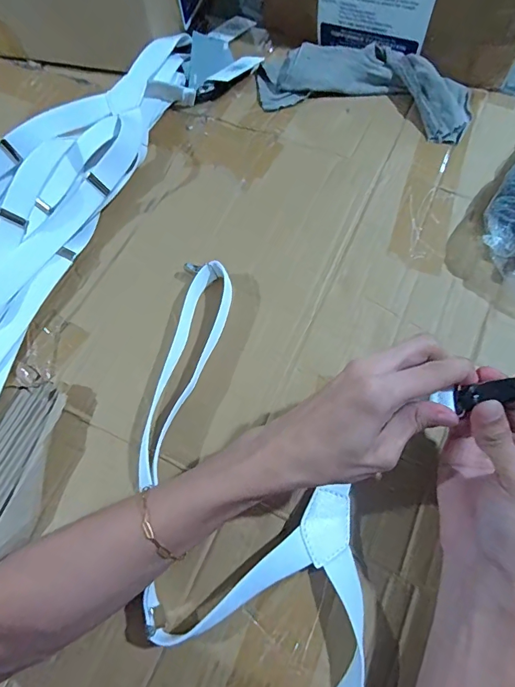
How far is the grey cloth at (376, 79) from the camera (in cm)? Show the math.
Edges: (256, 71), (469, 111)
True size ≈ 26.5 cm
Size in the image = √((469 − 256)² + (111 − 71)²) = 217 px
Focal length ≈ 410 px
Depth = focal length × true size / size in the image = 410 × 26.5 / 217 = 50.1 cm
